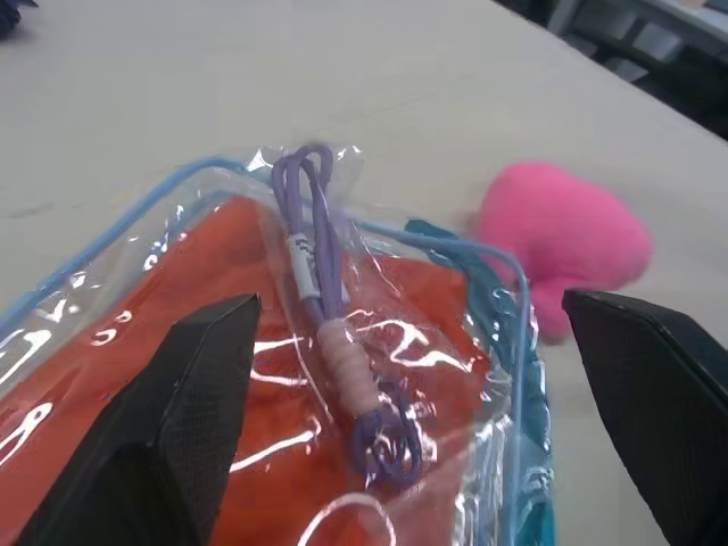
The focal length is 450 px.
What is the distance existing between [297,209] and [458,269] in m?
0.07

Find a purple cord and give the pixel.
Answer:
(323, 291)

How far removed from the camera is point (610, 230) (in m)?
0.20

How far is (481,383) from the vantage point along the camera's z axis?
0.488ft

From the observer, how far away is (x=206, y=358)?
7.0 centimetres

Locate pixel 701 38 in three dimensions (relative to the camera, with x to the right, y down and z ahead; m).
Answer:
(0.687, -0.482, 0.901)

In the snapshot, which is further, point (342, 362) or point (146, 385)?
point (342, 362)

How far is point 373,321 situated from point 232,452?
7.8 cm

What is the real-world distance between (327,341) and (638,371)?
0.260 ft

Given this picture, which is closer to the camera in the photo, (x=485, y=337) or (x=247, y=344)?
(x=247, y=344)

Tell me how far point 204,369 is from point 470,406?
97 millimetres

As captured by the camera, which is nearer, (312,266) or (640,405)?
(640,405)

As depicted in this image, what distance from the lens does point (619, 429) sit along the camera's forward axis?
0.259 feet

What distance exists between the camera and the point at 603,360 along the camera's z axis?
85 mm

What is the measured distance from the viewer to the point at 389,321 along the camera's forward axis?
0.15 meters

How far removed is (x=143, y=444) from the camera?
0.180ft

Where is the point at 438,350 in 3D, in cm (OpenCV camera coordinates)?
(2.5, 2.6, 15.0)

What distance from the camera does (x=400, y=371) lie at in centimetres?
14.2
